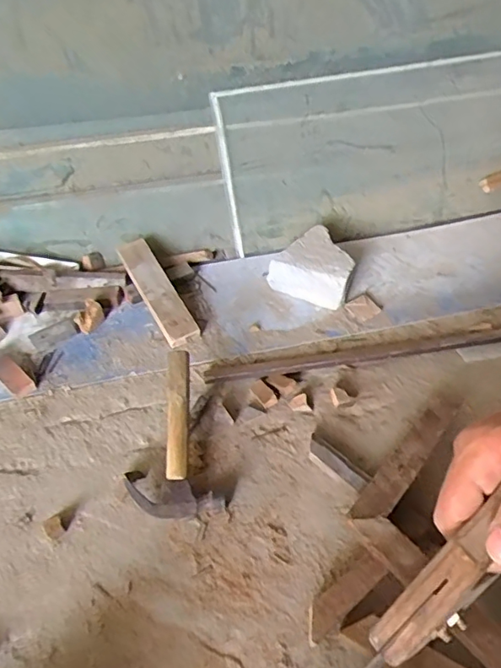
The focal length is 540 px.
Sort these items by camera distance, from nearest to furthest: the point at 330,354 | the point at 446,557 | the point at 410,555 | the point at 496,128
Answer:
the point at 446,557 → the point at 410,555 → the point at 330,354 → the point at 496,128

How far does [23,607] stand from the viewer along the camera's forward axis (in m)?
0.619

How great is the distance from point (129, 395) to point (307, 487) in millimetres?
295

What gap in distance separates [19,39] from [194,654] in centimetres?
79.4

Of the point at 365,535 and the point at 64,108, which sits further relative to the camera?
the point at 64,108

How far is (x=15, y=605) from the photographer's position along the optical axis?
2.040 feet

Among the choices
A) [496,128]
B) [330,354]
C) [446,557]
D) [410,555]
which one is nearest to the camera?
[446,557]

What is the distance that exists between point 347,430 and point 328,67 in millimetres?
668

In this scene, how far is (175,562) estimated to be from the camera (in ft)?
2.136

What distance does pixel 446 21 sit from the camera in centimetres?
99.1

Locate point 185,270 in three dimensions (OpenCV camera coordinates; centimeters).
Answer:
(-11.5, -11.3, 96.2)

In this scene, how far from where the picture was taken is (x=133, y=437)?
762mm

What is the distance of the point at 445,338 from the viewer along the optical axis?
86.1 cm

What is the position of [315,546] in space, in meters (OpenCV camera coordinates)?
(0.079, 0.262, 0.666)

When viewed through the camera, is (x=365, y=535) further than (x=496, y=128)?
No

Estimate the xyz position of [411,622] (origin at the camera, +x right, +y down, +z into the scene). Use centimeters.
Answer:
(7.6, 13.7, 25.6)

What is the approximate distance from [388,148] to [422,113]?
9.3 centimetres

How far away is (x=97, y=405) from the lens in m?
0.800

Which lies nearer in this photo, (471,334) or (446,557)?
(446,557)

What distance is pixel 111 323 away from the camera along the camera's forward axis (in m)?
0.893

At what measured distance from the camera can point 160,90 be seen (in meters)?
0.930

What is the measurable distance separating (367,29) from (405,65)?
0.322ft

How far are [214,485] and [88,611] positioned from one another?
20.3cm
